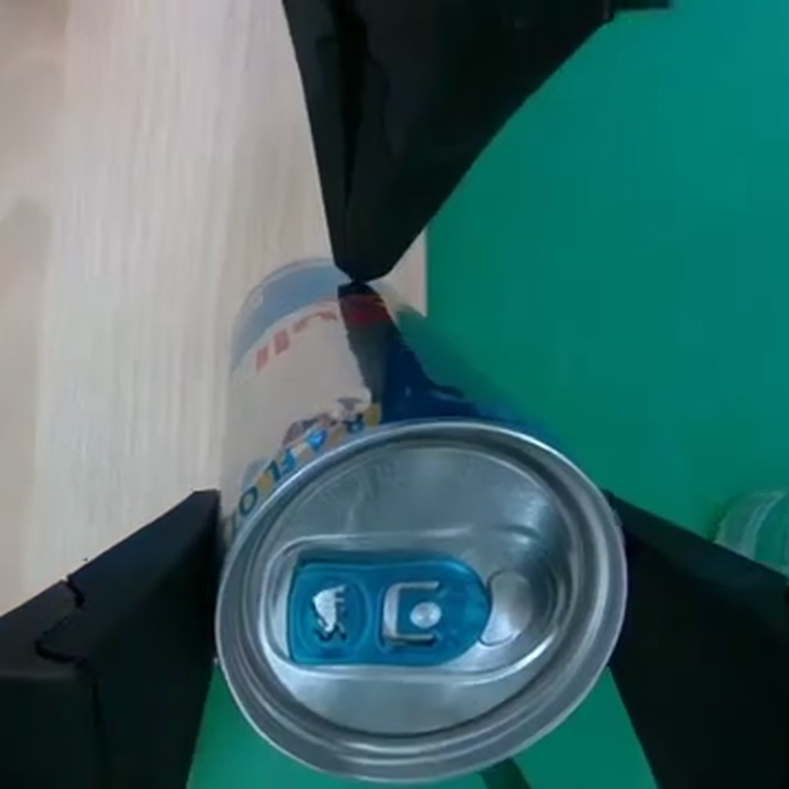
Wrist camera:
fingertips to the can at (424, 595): 3 cm
